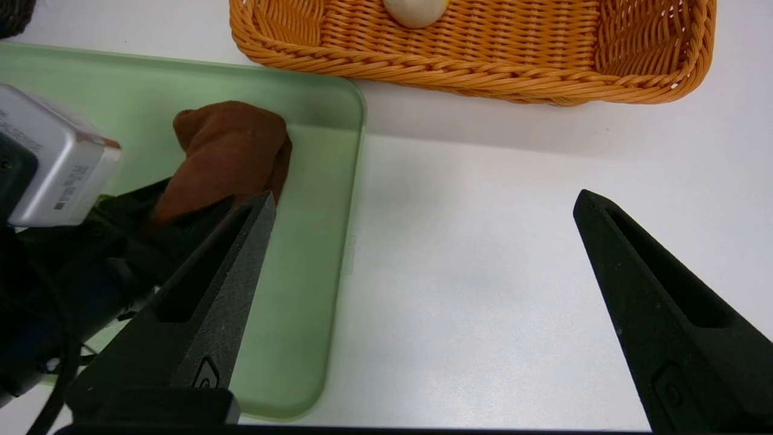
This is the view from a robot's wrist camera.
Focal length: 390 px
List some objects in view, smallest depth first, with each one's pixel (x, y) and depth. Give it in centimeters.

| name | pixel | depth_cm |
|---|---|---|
| green plastic tray | [279, 373] | 29.6 |
| orange wicker basket | [562, 52] | 31.3 |

